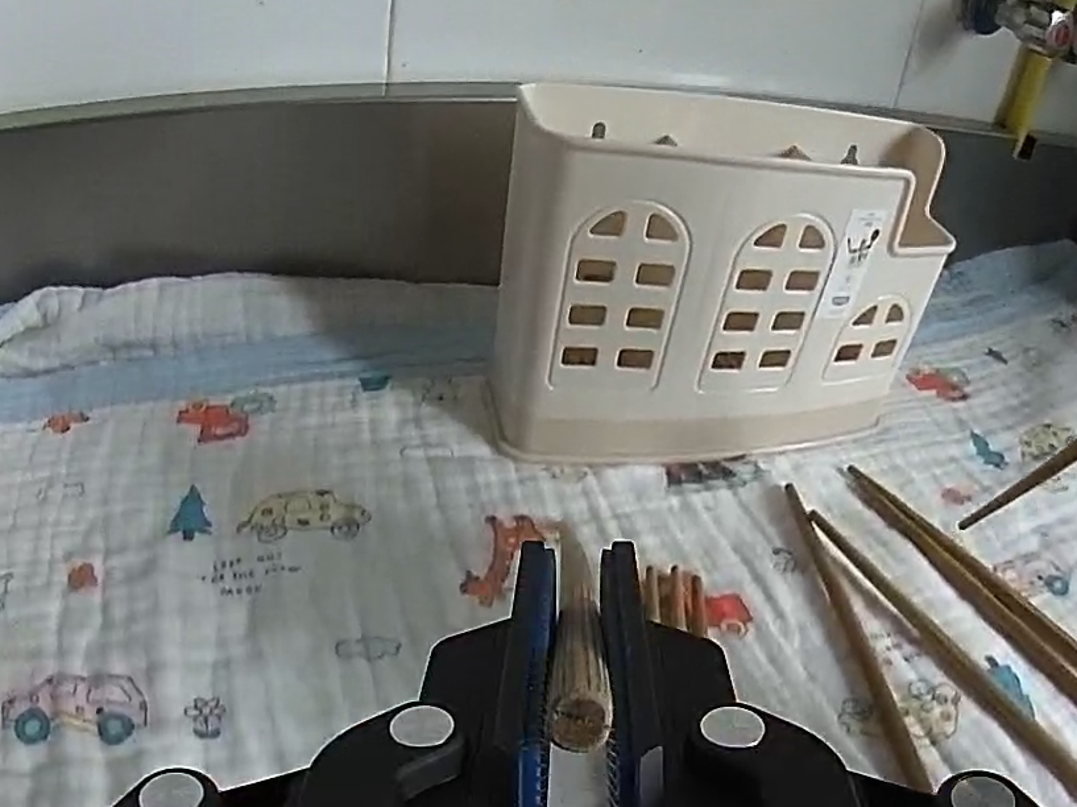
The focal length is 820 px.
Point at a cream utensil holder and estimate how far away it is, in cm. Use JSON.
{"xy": [717, 298], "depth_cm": 30.8}
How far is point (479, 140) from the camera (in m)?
0.390
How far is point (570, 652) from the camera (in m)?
0.106
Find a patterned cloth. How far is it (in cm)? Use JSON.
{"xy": [111, 563], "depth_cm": 25.6}
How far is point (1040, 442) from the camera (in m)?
0.398
